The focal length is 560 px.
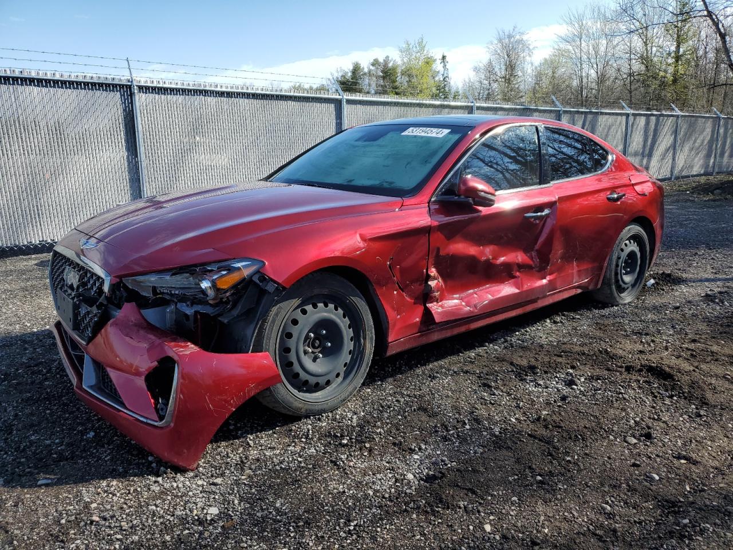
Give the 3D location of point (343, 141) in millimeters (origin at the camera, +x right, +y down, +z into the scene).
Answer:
(-176, -1037, 4359)

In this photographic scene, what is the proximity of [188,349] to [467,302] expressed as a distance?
1817 mm

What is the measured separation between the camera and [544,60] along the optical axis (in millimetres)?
50500

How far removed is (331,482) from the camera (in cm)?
249

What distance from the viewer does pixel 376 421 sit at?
3.03 meters

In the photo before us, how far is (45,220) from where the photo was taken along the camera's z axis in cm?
811

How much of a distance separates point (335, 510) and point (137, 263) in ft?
4.66

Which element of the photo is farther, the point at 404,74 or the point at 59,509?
the point at 404,74

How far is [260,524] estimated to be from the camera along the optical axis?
221 centimetres

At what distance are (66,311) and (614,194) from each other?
415 centimetres

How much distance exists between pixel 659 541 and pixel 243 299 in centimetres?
195

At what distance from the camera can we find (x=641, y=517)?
2240 mm

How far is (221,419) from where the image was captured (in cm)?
252

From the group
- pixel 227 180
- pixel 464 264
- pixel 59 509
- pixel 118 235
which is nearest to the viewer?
pixel 59 509

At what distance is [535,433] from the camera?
2.90 m

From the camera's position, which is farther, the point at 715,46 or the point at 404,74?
the point at 404,74

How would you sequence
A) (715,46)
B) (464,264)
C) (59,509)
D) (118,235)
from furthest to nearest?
(715,46) > (464,264) > (118,235) > (59,509)

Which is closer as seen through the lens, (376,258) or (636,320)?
(376,258)

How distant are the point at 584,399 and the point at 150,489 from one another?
2.39 meters

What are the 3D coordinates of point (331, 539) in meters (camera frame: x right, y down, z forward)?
(-0.13, 1.00, 2.12)

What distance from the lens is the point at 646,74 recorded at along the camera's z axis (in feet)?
122

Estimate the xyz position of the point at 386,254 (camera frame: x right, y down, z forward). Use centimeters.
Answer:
(11, -12, 313)

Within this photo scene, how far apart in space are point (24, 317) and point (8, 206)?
3.85 meters
